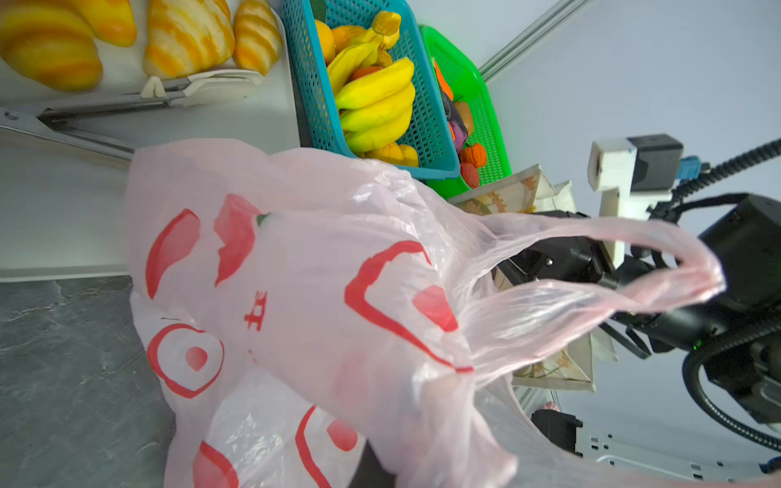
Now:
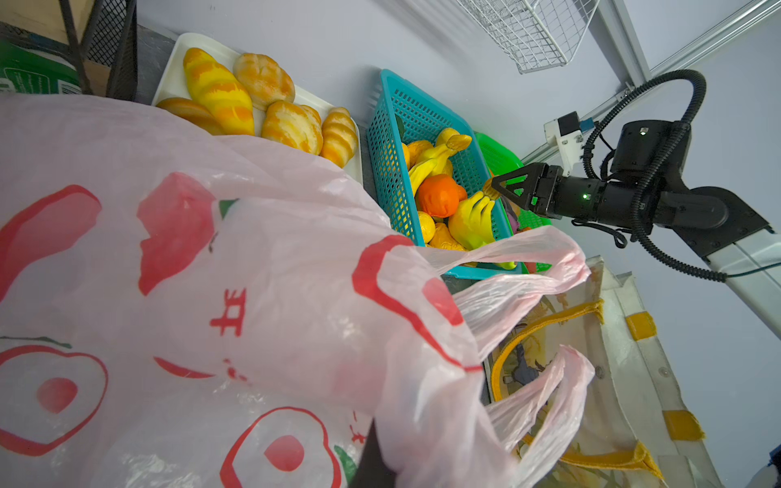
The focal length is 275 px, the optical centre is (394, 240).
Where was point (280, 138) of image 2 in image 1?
[171, 32]
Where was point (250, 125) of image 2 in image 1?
[127, 14]
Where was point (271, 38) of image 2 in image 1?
out of view
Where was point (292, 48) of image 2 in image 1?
out of view
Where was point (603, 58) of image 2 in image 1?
out of view
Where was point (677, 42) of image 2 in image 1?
out of view
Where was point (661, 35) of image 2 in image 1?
out of view
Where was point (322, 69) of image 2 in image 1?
out of view
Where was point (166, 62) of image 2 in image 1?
out of view
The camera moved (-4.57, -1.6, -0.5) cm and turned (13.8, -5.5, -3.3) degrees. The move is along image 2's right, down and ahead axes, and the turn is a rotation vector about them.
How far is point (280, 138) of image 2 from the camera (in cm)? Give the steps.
In image 1: (171, 32)
Lens distortion: small, but non-square pixels can throw off triangulation
Estimated depth: about 35.4 cm
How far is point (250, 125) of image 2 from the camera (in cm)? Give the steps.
In image 1: (127, 14)
Lens distortion: small, but non-square pixels can throw off triangulation
Estimated depth: about 34.6 cm
